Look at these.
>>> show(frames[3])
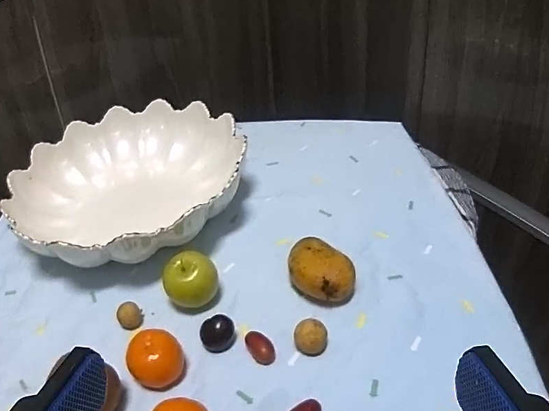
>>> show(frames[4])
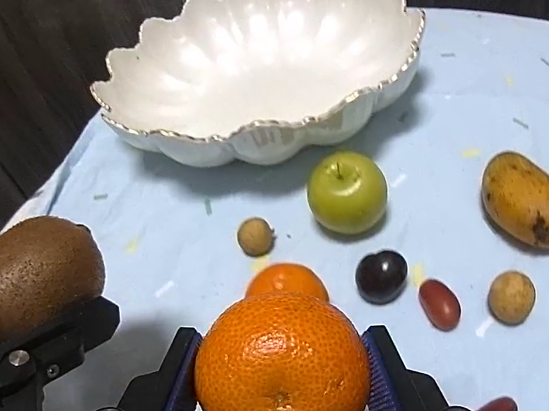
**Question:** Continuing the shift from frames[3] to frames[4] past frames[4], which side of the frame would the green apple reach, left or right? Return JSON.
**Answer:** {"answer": "right"}

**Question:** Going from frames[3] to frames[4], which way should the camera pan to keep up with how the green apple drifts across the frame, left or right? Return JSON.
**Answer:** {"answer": "right"}

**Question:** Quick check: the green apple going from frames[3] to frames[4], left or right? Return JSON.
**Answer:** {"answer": "right"}

